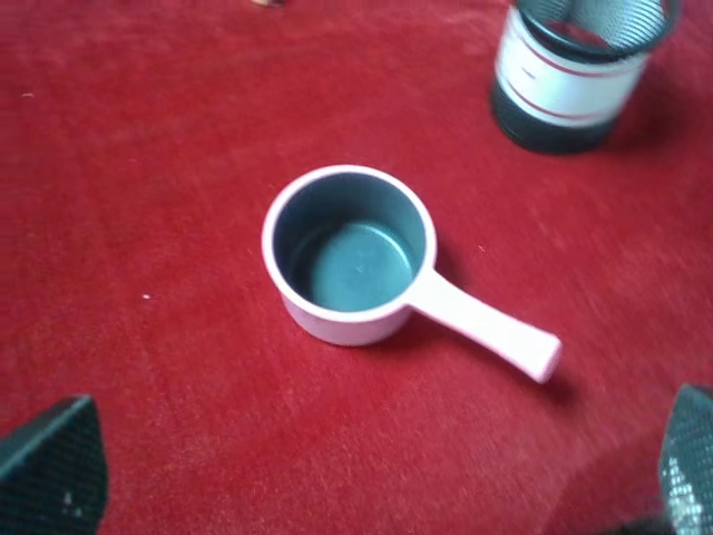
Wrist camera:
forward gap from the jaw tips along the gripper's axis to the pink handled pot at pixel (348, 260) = 263 millimetres.
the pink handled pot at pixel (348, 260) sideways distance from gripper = Left: 11 millimetres.
